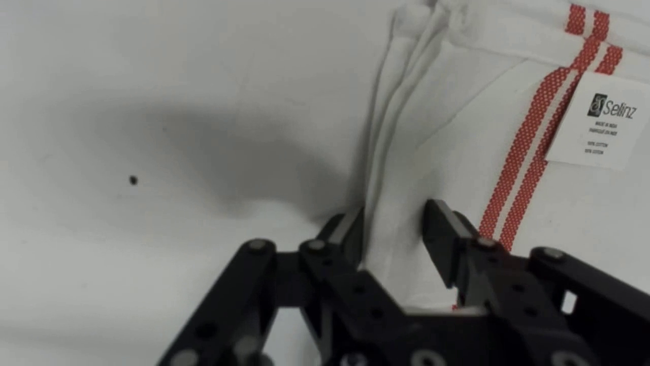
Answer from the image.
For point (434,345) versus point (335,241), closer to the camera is point (434,345).
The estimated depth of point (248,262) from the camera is 11.1 cm.
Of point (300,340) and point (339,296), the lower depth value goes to point (339,296).
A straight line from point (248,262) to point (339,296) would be 3.2 cm long.
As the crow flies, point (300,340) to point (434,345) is 11.6 cm.
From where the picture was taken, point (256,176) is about 14.3 cm away.
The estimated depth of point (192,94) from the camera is 12.4 cm.
